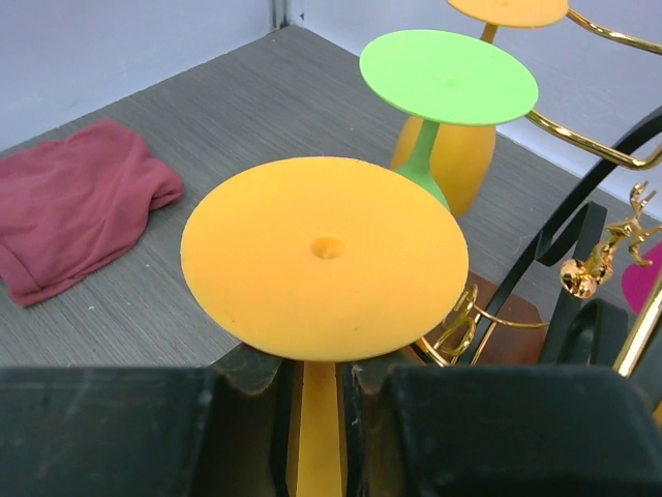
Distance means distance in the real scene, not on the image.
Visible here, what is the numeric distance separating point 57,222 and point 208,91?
0.301m

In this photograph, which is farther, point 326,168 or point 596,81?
point 596,81

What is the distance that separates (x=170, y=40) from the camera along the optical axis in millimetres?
644

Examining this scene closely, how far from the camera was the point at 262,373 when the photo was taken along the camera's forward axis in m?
0.076

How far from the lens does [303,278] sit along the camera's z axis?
0.098 m

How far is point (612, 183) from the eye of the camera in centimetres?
54.4

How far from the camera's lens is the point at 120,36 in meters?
0.585

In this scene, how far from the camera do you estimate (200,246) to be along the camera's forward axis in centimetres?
10.0

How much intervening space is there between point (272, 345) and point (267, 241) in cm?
2.9

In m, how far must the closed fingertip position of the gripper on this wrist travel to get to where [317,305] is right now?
0.057

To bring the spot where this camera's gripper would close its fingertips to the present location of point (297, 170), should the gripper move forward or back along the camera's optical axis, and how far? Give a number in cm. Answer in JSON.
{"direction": "back", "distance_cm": 2.4}

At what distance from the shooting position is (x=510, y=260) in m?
0.457

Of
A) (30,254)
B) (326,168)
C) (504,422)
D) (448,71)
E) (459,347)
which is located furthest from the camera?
(30,254)

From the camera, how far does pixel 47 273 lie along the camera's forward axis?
38.3cm

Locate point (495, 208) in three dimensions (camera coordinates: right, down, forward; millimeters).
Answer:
(211, -55, 502)

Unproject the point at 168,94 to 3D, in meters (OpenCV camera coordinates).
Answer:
(-0.230, -0.232, 0.591)

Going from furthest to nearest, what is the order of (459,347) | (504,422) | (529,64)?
(529,64)
(459,347)
(504,422)

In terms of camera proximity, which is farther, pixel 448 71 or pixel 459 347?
pixel 459 347

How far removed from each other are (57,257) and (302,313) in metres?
0.395

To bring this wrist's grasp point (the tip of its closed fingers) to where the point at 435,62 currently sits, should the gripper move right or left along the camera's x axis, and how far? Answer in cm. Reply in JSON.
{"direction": "right", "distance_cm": 4.8}

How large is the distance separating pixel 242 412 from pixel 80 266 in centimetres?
42.4

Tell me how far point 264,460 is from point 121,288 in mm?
391

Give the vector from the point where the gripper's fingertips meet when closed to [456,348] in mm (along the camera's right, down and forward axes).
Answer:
(118, 66, 209)

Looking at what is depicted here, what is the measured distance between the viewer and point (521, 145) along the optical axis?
58.3 cm

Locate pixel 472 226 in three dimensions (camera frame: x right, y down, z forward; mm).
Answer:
(174, -32, 482)

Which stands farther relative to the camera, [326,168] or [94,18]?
[94,18]

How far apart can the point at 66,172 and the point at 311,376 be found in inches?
18.13
